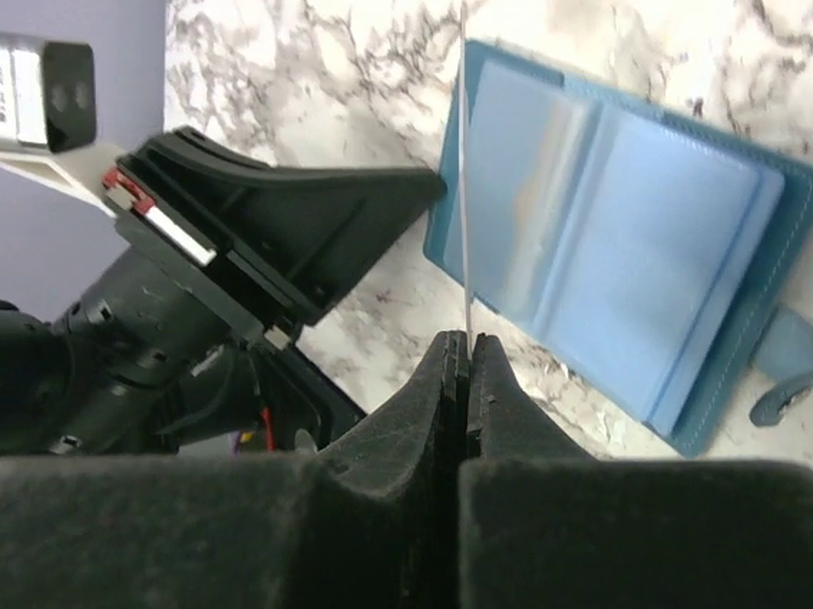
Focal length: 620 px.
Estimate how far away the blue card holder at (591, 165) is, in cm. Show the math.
True span ≈ 10.0 cm
Edge pixels: (551, 348), (652, 104)
Span in pixels = √((652 - 551)² + (348 - 104)²) = 264 px
Depth = focal length · true span / span in pixels = 620 · 10.0 / 264 = 23.5 cm
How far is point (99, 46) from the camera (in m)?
0.560
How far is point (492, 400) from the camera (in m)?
0.098
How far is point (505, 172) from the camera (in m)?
0.255
